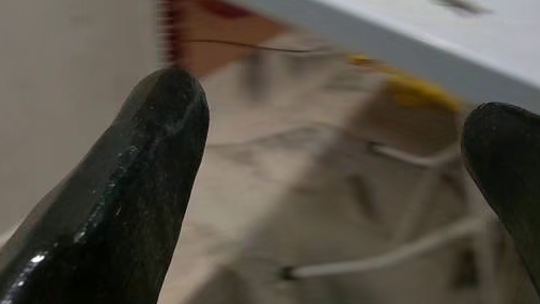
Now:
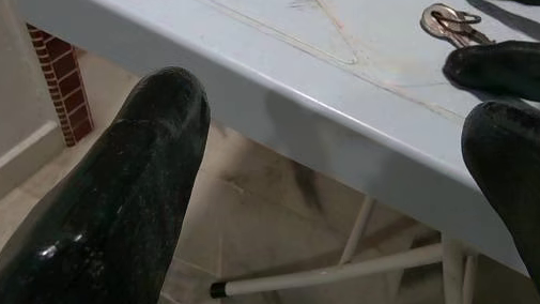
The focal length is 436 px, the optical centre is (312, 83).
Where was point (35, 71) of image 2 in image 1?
hidden
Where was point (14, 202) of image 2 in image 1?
hidden
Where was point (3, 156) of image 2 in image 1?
hidden
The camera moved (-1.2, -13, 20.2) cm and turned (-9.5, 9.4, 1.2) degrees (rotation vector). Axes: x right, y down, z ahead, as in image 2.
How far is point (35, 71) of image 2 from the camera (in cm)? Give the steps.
In image 1: hidden, so can't triangulate
Depth ≈ 77.7 cm
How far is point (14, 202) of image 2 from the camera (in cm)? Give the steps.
In image 1: hidden, so can't triangulate
Depth ≈ 82.5 cm
